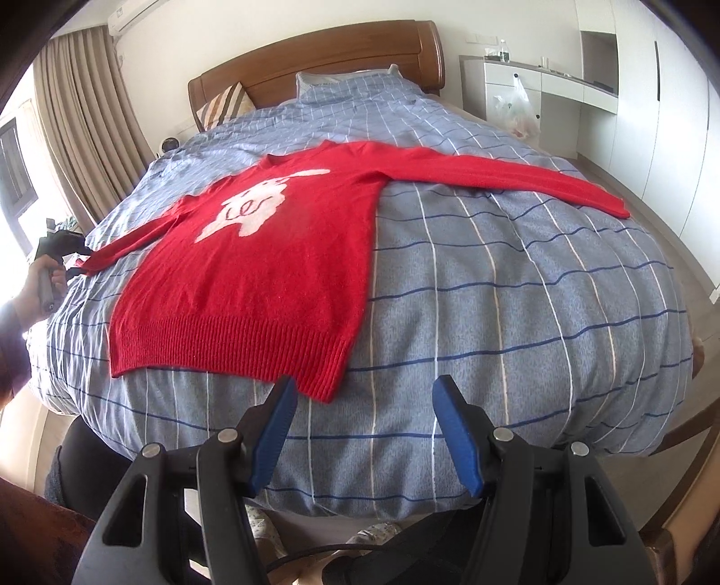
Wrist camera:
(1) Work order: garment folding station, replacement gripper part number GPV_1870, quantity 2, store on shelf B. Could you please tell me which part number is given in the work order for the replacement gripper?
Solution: The part number given for the replacement gripper is GPV_1870.
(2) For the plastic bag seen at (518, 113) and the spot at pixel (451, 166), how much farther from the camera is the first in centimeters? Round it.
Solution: around 82 cm
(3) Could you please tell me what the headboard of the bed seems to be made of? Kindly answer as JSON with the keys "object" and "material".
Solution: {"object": "headboard", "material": "wood"}
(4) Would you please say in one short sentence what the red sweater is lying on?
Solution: The red sweater is lying on the checked bedding on the bed.
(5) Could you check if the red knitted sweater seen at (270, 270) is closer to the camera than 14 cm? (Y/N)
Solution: N
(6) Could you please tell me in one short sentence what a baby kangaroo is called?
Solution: A baby kangaroo is called a joey.
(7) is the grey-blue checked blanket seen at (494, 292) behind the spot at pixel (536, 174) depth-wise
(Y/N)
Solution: N
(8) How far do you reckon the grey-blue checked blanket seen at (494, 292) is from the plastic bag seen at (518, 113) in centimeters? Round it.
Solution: around 172 cm
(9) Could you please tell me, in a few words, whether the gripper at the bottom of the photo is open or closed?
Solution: It is open.
